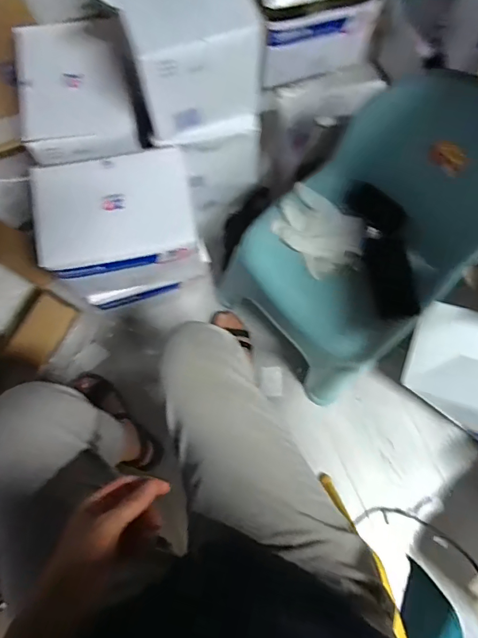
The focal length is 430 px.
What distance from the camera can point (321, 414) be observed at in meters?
1.013

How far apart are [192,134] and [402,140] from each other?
0.360 meters

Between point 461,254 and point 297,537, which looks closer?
point 297,537

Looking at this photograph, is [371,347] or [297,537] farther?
[371,347]

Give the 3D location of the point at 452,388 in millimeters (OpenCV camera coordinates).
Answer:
(455, 149, 899)

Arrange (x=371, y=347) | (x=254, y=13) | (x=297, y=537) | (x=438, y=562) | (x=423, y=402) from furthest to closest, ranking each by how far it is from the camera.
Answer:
(x=423, y=402), (x=438, y=562), (x=371, y=347), (x=254, y=13), (x=297, y=537)

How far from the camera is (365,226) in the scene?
77.9 cm

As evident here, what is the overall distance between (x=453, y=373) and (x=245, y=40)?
29.18 inches

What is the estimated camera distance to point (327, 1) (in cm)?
86.8

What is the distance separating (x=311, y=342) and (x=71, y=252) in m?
0.447

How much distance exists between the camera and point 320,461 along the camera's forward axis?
3.226 ft

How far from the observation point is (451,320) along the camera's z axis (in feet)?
2.905

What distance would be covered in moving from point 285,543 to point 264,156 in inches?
35.37

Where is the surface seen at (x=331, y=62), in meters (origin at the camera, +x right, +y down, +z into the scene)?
(0.221, -0.611, 1.008)

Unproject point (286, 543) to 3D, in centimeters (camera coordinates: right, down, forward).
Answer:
(5.0, 23.7, 45.4)

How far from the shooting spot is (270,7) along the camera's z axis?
0.827 meters

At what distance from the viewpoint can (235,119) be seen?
0.768 m

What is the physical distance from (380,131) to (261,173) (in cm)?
43.0

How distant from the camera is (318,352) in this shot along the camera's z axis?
78.3cm

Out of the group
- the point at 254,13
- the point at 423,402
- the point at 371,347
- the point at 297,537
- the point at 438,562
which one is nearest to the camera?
the point at 297,537

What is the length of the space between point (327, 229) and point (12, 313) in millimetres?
719

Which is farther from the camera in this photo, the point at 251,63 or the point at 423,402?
the point at 423,402

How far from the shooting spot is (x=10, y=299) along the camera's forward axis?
3.215ft
